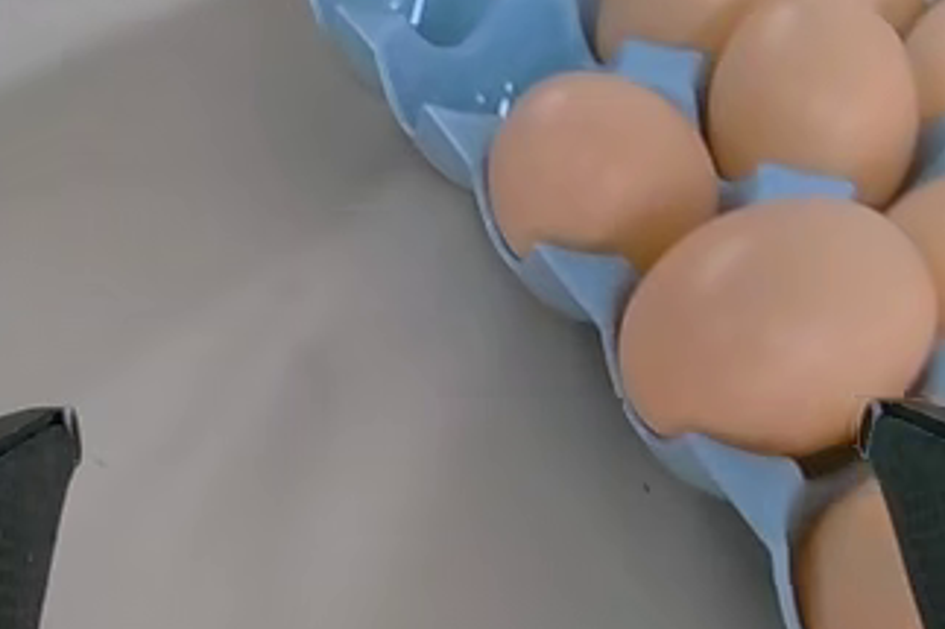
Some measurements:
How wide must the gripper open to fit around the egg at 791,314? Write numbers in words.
five centimetres
